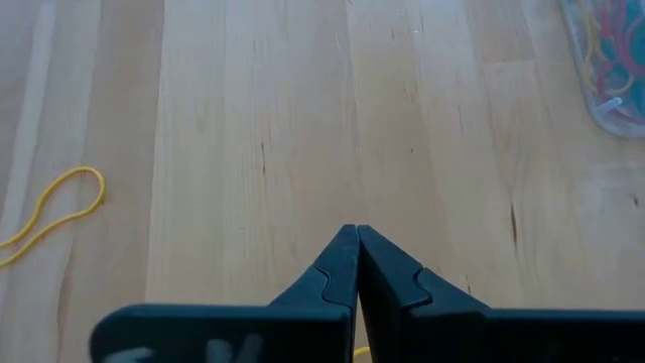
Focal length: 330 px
1. please estimate depth for the surface at [503, 131]
In centimeters, please.
22.8
2. What's the length of the vector from the surface at [622, 23] to the surface at [503, 131] (centimeters)?
12.4
3. Please compute the straight-line distance between the surface at [610, 130] and the surface at [457, 83]. In centimeters, please.
11.2
4. From the viewpoint of this shot, is the surface at [610, 130] under 60 centimeters away?
Yes.
5. How far do you reckon the surface at [531, 82] is from the surface at [137, 128] (centimeters)?
28.5
